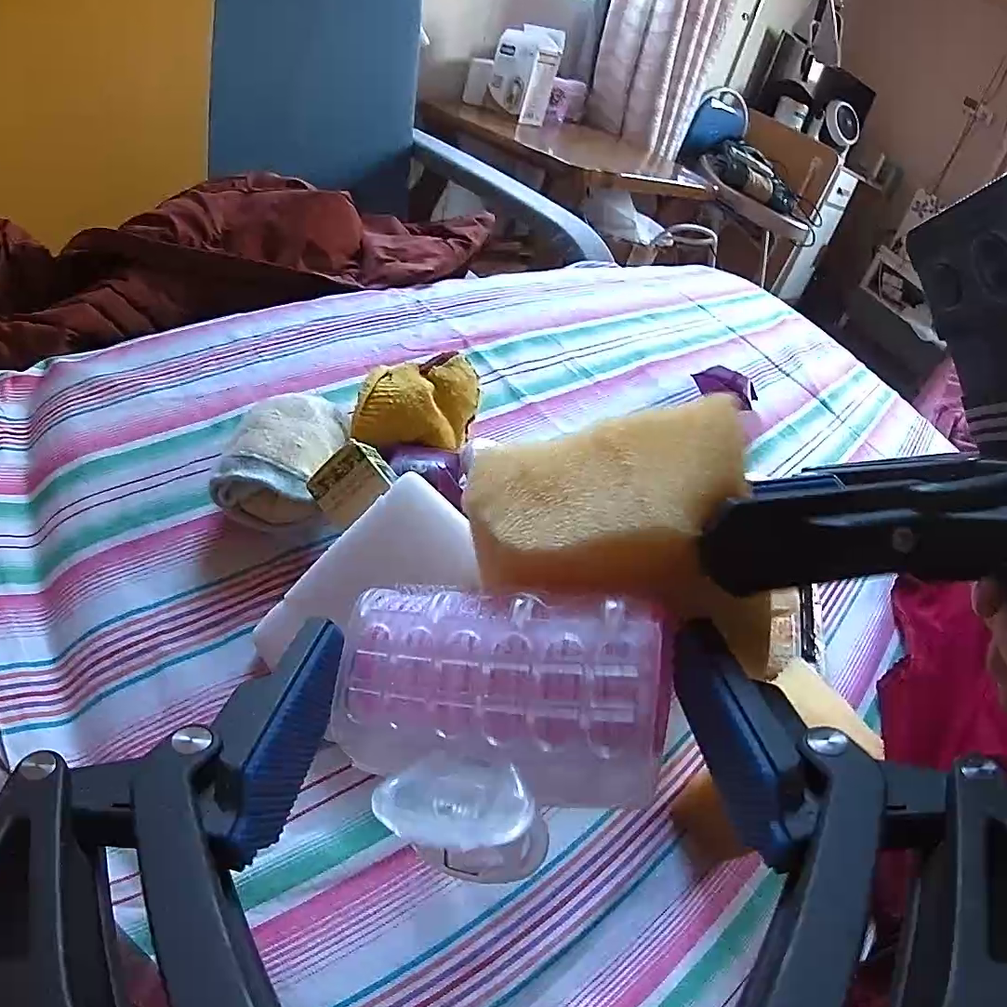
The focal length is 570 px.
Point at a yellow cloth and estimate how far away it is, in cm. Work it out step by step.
Location: (418, 399)
Edge pixels: (357, 397), (478, 404)
Size in pixels = sqrt((478 - 357)^2 + (404 - 397)^2) = 121 px
Real size: about 6.6 cm
Distance from the camera = focal length * real size / size in pixels = 570 * 6.6 / 121 = 31.1 cm
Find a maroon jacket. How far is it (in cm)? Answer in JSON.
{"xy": [167, 259], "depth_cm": 40.1}
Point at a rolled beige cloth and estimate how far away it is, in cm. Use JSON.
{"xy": [270, 455], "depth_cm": 24.4}
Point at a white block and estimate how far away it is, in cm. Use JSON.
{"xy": [381, 557], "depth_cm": 20.6}
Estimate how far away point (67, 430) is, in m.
0.262
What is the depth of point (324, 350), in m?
0.376
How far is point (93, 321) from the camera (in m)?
0.359
